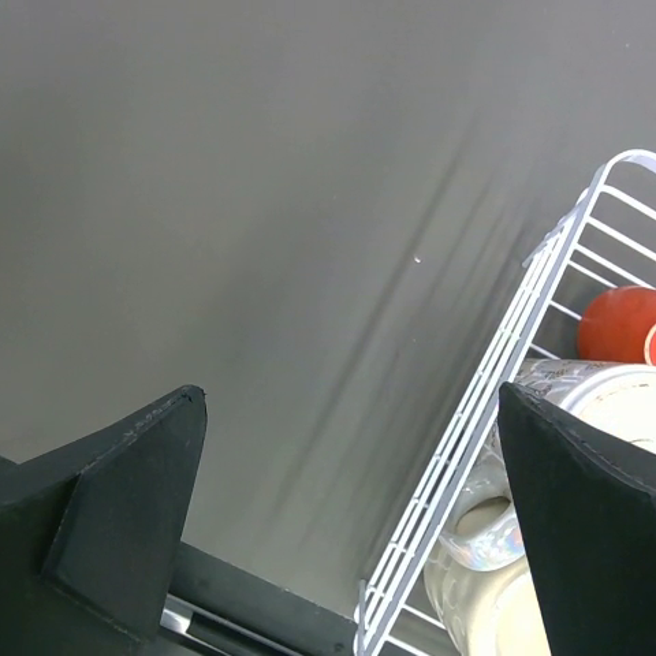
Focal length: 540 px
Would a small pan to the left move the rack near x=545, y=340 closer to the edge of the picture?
yes
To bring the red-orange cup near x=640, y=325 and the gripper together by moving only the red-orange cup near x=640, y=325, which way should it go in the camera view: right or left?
left
